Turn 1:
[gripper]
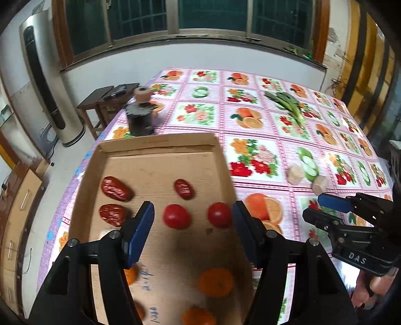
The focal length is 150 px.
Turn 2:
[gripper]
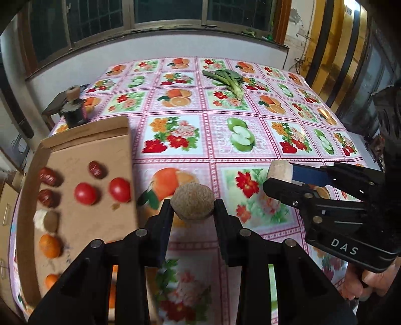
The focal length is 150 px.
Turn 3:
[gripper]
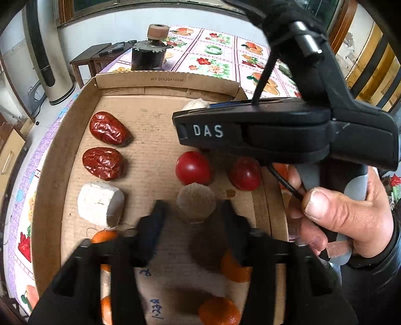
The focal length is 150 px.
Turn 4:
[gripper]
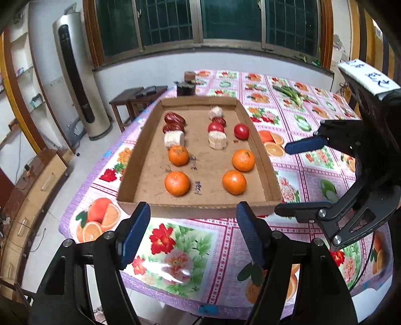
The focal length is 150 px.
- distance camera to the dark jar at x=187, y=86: 0.40 m.
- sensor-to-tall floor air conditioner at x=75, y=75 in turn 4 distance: 1.09 m.
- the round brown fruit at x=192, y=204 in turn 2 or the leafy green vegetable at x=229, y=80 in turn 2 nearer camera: The round brown fruit.
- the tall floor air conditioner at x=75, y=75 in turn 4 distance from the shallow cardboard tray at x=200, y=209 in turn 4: 1.87 m.
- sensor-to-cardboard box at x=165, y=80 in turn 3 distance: 0.18 m.
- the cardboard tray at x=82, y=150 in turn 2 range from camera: 0.23 m.
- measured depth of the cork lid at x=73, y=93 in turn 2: 0.22 m.
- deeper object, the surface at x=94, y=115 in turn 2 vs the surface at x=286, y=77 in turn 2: The surface at x=286, y=77 in turn 2.
